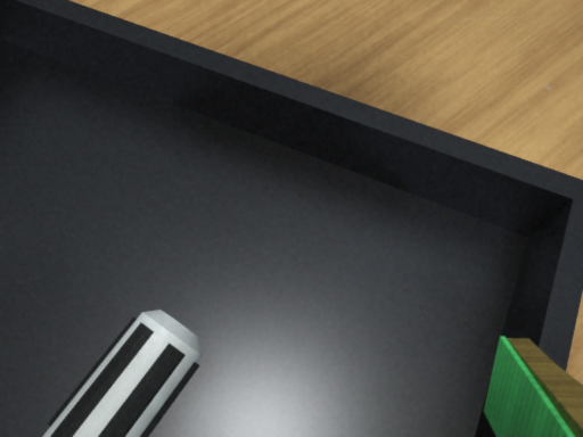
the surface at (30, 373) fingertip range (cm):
7.0
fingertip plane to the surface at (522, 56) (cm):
10.9
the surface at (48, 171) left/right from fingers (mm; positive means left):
+63
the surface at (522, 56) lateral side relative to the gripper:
right
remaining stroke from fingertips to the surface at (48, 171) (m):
0.075
